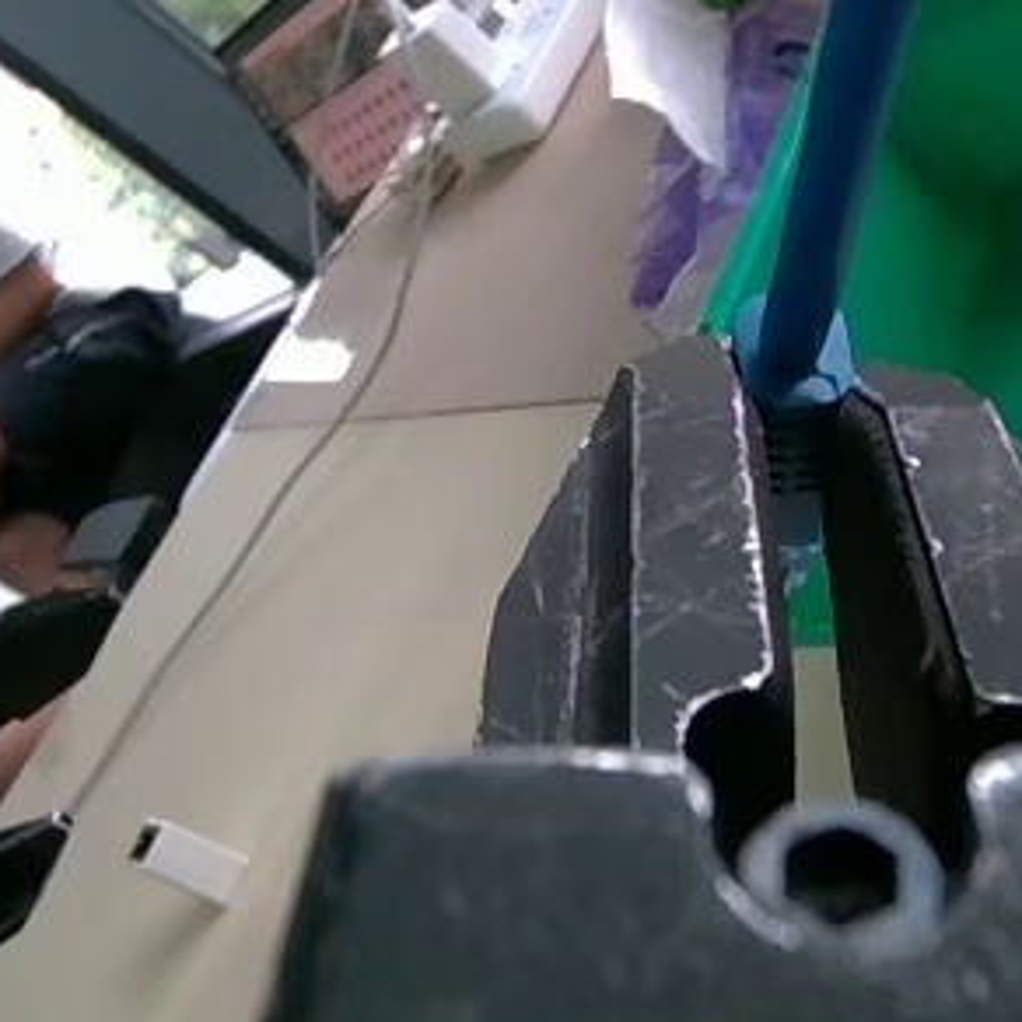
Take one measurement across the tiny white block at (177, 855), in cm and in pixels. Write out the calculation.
Real size ≈ 3.9 cm
Opposite edges: (139, 837), (240, 885)
Size in the image = √((240 − 139)² + (885 − 837)²) = 112 px
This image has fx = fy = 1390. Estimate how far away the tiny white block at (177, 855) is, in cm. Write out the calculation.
Distance from the camera = focal length × real size / size in the image = 1390 × 3.9 / 112 = 48.4 cm
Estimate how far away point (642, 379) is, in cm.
8.8
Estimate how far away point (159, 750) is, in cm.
61.4
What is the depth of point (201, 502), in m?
0.786
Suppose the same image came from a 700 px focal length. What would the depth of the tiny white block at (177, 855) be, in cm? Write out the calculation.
Distance from the camera = focal length × real size / size in the image = 700 × 3.9 / 112 = 24.4 cm
